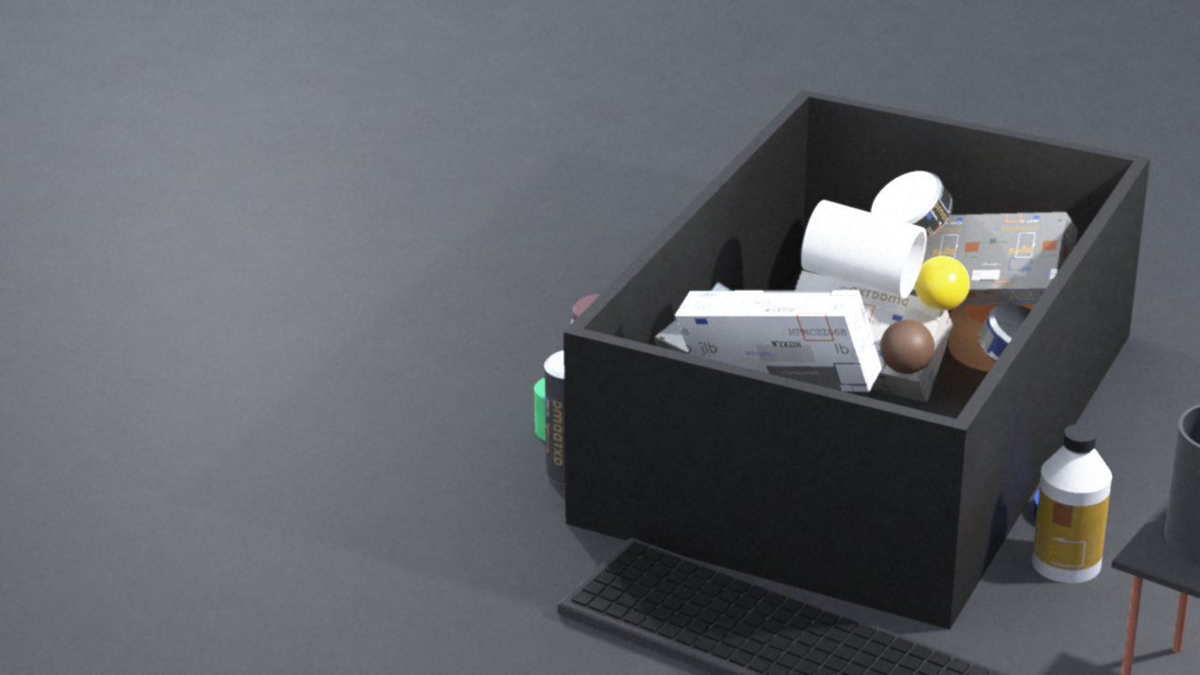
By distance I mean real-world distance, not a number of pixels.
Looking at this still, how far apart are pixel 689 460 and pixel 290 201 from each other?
892 millimetres

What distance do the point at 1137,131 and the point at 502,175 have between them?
82.1cm

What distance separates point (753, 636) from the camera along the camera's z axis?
2.365 meters

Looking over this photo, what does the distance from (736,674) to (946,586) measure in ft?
0.710

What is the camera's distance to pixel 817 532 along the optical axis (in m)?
2.417

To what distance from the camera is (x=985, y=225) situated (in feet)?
9.046

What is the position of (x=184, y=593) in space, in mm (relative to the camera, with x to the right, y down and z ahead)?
(-395, 244, 2453)

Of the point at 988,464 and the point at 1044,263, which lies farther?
the point at 1044,263

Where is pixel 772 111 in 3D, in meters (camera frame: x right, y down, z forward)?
(0.226, -0.296, 3.367)

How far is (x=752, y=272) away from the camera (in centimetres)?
284.7

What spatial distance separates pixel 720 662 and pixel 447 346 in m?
0.649

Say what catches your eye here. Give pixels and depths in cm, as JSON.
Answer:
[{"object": "ball", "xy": [942, 283], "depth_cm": 266.6}]

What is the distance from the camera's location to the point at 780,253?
2919 millimetres

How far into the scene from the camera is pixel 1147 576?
2180mm

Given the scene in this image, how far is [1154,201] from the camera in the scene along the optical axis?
3144 millimetres

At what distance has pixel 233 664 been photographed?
7.739 ft

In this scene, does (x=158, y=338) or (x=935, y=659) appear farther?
(x=158, y=338)

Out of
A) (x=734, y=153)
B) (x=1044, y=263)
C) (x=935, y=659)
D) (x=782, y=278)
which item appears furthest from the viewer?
(x=734, y=153)
